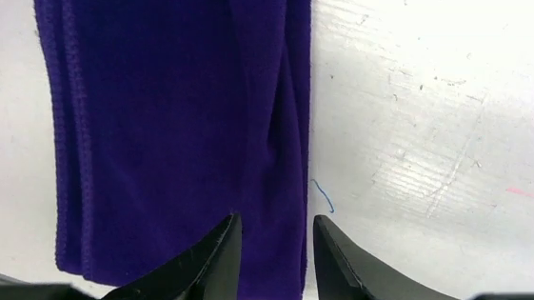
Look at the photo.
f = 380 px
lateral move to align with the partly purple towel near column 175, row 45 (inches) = left 2
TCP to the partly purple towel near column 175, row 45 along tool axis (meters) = 0.09
